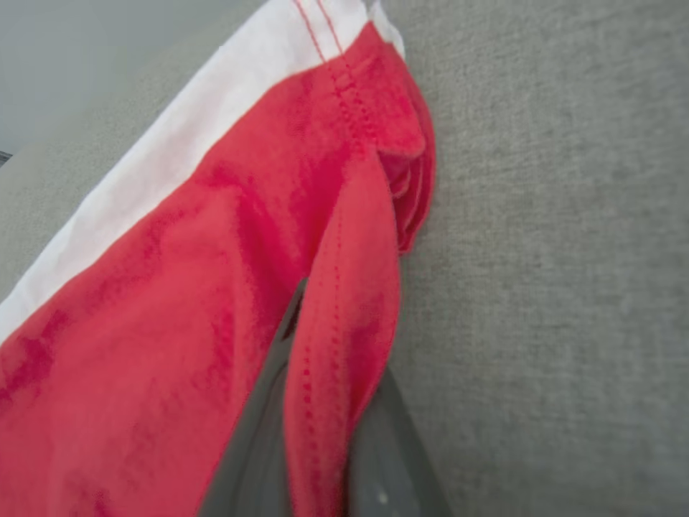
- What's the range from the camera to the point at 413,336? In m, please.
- I'd estimate 0.106 meters.
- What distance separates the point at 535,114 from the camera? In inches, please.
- 4.2 inches, roughly.
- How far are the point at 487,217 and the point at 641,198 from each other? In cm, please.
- Close to 3.4 centimeters.
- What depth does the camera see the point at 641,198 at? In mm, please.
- Depth: 90 millimeters.
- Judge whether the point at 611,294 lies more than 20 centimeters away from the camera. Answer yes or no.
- no
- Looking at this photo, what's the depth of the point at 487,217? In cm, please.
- Approximately 10.4 centimeters.
